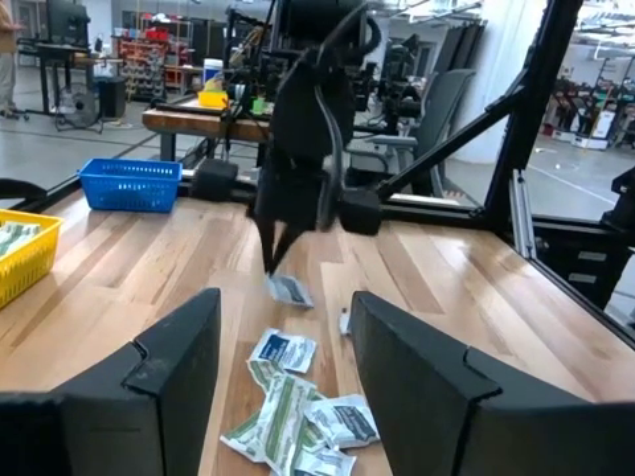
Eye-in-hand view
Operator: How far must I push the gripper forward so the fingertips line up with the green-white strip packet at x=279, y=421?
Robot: ~0.146 meters
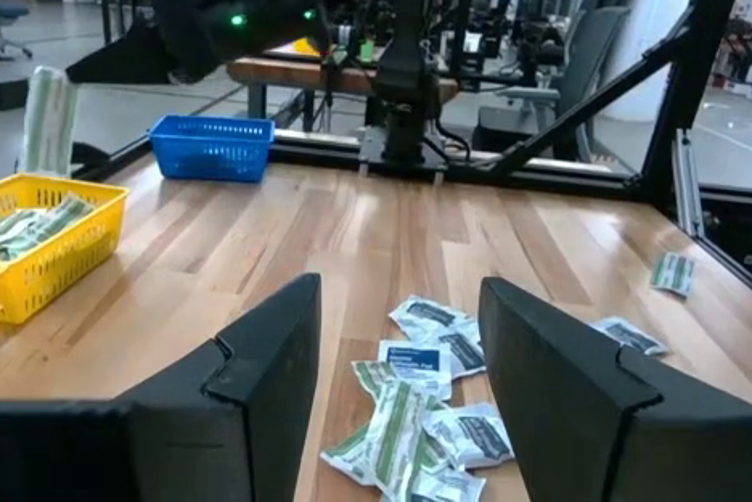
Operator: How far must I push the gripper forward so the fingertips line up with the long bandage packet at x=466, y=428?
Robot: ~0.157 meters
